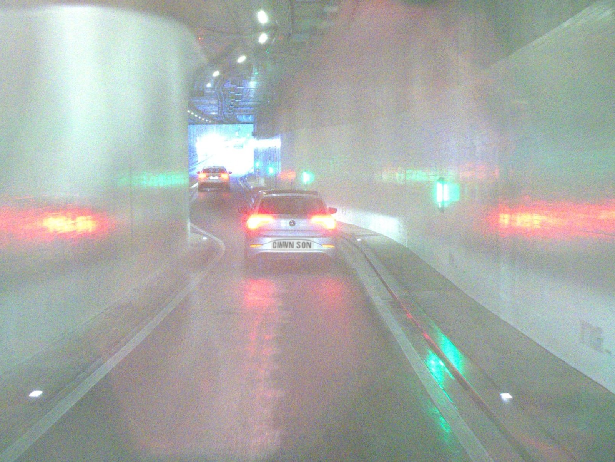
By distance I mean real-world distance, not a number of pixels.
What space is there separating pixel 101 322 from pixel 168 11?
943cm

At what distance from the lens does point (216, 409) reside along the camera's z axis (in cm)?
979

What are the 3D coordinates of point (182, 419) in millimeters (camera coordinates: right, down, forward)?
(-894, 1335, 9392)

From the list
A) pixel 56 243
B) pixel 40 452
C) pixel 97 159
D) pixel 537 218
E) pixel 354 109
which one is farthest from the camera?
pixel 354 109

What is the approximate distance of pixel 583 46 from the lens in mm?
11455

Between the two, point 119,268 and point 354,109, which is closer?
point 119,268

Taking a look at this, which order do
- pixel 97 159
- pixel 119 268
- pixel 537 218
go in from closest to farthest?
pixel 537 218 → pixel 97 159 → pixel 119 268

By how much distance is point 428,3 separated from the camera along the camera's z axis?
24992mm

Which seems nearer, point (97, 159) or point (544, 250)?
point (544, 250)

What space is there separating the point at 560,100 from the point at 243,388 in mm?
4179

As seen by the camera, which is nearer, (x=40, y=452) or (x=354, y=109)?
(x=40, y=452)

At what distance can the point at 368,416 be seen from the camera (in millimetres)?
9473

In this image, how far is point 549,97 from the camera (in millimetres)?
12994

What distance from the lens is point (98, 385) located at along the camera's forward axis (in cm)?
1091

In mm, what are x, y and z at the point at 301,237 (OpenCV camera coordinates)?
(-104, 116, 23090)

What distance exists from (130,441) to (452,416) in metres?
2.44

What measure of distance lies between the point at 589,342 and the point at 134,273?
876cm

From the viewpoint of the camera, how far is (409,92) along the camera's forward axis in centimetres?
3064

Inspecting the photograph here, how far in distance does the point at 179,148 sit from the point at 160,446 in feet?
54.7

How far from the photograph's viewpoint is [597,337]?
1092 centimetres

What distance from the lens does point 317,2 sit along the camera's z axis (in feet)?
75.9

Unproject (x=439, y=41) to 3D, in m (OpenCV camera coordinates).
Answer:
(2.41, -3.42, 23.91)

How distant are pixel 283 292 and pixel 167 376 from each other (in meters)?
11.5
